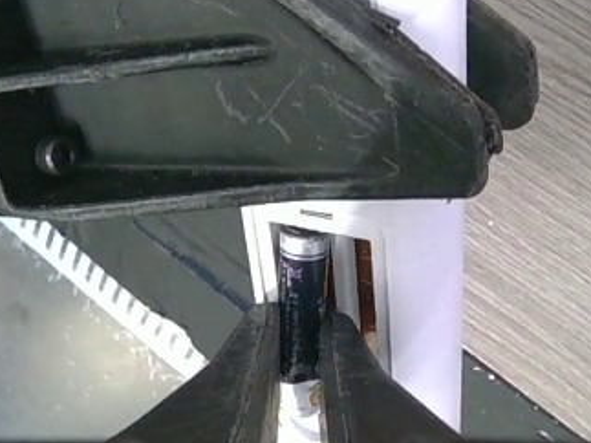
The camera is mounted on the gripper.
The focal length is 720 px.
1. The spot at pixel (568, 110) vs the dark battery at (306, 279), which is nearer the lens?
the dark battery at (306, 279)
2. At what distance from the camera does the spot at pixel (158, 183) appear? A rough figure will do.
approximately 5 inches
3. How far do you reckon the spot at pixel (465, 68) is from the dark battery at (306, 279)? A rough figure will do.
approximately 2 inches
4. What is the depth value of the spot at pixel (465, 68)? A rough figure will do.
approximately 4 inches
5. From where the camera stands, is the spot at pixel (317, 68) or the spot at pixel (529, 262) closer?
the spot at pixel (317, 68)
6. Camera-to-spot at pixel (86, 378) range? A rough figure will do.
approximately 18 inches
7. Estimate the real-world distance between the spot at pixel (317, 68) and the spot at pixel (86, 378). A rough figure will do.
approximately 16 inches
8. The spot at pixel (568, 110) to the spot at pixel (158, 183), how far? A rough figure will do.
approximately 8 inches
